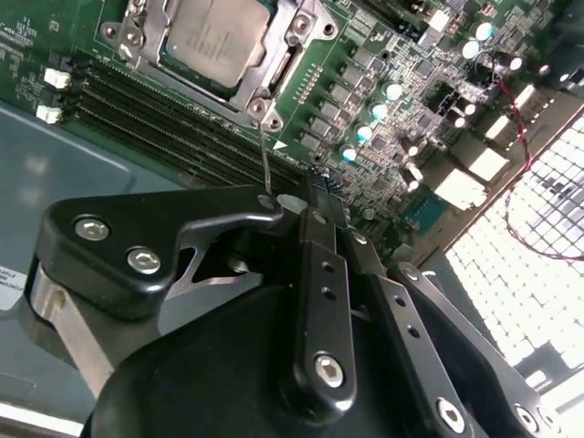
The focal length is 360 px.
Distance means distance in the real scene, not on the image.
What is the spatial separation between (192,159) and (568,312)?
193 mm

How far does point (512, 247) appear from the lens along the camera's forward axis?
168 mm

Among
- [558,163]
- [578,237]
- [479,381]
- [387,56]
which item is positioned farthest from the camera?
[387,56]

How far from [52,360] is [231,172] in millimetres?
135

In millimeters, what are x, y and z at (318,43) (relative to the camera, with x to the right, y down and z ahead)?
(14, -88, 183)

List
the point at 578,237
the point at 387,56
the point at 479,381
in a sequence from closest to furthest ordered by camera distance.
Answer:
the point at 479,381, the point at 578,237, the point at 387,56

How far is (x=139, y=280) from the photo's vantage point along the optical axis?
2.61 inches

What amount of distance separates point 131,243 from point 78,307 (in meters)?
0.015

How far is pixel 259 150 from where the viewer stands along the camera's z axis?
0.695 ft

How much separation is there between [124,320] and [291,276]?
0.133ft

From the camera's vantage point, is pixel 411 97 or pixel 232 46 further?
pixel 411 97

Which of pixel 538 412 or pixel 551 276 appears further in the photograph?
pixel 551 276

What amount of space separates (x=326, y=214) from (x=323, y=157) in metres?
0.099

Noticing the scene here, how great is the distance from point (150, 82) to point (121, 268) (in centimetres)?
15.5

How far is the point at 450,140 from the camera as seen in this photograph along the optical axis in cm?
20.9

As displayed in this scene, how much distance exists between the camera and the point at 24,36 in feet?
0.594

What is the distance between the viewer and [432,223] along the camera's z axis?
0.225 metres

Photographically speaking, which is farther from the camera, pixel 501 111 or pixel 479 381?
pixel 501 111

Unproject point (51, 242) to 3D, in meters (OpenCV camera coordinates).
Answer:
(-0.045, 0.005, 0.067)

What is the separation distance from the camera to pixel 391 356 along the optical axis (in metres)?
0.076

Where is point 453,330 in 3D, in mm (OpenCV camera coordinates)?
(44, 31, 97)

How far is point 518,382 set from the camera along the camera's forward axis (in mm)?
85

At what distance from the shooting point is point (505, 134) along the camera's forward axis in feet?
0.632
